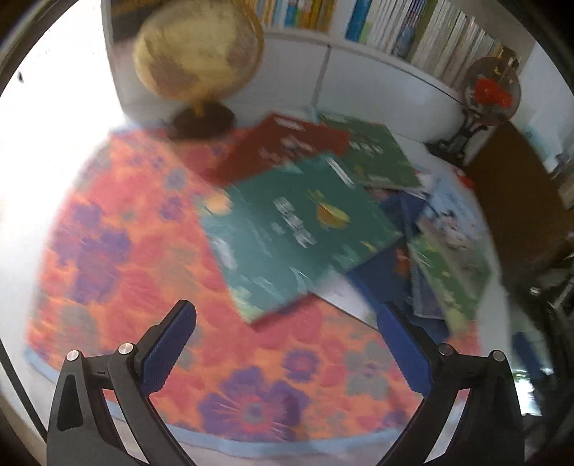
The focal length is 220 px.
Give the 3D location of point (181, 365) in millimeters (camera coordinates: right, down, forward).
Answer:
(-109, 134, 184)

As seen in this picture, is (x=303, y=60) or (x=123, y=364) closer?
(x=123, y=364)

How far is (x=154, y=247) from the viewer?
24.0cm

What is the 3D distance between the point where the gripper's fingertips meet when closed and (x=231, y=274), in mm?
110

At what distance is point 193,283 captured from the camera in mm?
230

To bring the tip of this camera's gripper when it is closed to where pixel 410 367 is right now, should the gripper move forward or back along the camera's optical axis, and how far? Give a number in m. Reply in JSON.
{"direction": "back", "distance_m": 0.064}

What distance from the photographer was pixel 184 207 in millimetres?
272

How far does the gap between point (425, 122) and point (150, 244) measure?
640mm

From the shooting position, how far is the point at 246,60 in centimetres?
24.6

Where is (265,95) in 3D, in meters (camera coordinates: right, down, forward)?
(-0.043, -0.318, 0.416)

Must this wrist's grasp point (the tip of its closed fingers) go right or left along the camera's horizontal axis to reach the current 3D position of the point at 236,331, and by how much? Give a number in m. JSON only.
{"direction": "left", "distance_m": 0.050}

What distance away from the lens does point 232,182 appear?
0.298m

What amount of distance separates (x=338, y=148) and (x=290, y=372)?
0.339m

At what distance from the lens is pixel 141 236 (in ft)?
0.794

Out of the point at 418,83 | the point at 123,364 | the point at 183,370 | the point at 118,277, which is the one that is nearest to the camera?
the point at 123,364

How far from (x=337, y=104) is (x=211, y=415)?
59.3 centimetres

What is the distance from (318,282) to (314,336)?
0.060 m

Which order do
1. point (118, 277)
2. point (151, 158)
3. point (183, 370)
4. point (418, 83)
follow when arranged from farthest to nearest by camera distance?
point (418, 83) → point (151, 158) → point (118, 277) → point (183, 370)

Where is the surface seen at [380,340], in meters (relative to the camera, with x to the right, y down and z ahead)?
(0.113, 0.121, 0.223)

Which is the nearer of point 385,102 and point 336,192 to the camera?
point 336,192

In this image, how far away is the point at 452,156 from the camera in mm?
466

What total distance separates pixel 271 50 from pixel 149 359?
49.2 cm

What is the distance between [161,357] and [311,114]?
0.490 metres

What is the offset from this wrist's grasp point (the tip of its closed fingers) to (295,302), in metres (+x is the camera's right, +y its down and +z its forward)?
(0.011, 0.035, 0.101)

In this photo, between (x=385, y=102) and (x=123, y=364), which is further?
(x=385, y=102)

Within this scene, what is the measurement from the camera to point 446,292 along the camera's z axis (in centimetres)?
24.0

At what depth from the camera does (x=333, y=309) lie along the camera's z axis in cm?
23.3
